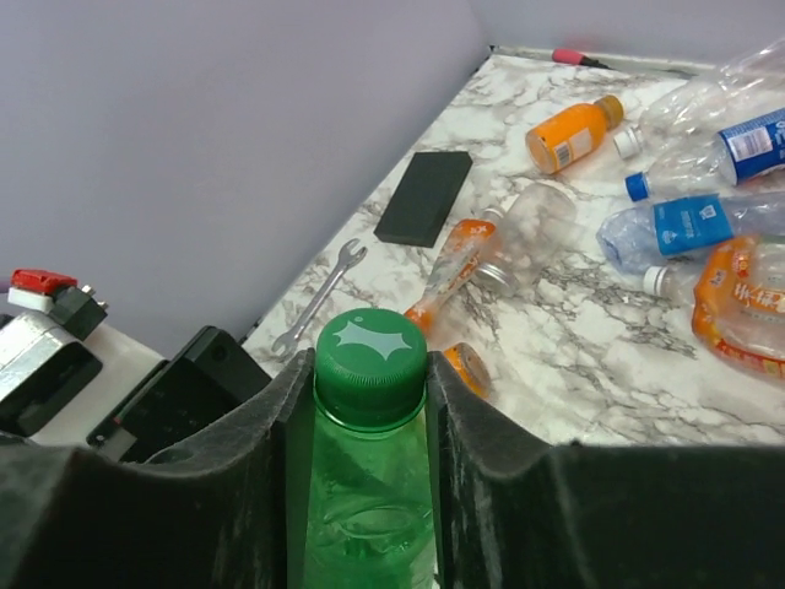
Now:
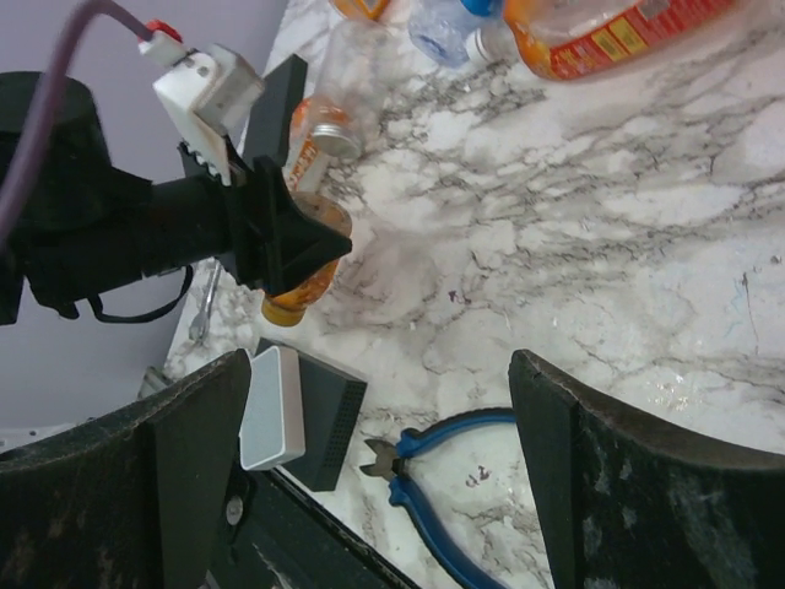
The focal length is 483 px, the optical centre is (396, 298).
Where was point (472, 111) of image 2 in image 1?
[625, 323]
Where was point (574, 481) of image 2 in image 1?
on the gripper
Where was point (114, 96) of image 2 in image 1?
[293, 114]
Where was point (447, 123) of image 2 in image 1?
[597, 318]
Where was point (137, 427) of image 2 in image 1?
on the gripper
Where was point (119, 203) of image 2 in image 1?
moved
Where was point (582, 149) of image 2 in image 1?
[711, 421]
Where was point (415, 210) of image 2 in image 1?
[544, 376]
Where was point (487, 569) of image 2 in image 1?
out of view
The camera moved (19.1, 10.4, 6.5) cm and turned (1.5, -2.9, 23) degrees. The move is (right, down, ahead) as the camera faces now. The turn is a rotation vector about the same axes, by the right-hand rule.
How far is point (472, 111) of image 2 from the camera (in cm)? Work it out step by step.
Match in image 1: (625, 323)
Lens distortion: small
Without the rotation = (625, 323) rotated by (-1.5, 2.9, -23) degrees = (649, 237)
Shift in x = 649 - 472 = 177 px
Pixels from centre = 649 - 396 = 253 px
Depth = (focal length · move right - pixels from centre · move ahead) / shift = (483 · 19.1 - 253 · 6.5) / 177 = (9225.3 - 1644.5) / 177 = 7580.8 / 177 = 42.8 cm
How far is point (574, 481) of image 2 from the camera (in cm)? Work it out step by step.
Match in image 1: it moves with the camera, so can't triangulate
Depth ≈ 9.4 cm
